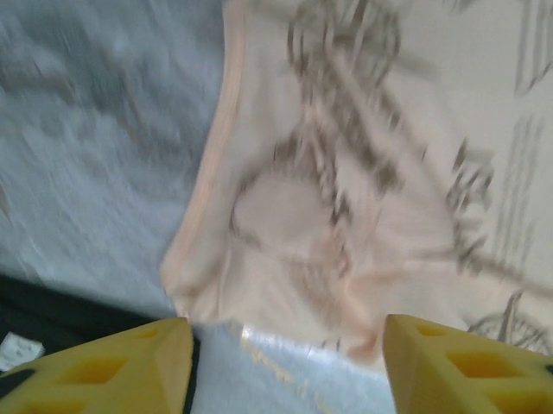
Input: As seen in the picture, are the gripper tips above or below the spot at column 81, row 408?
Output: above
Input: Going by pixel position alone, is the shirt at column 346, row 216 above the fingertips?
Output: yes
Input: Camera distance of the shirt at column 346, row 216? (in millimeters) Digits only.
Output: 234
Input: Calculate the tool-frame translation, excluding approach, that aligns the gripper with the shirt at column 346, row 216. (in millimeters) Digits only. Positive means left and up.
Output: (-42, -34)
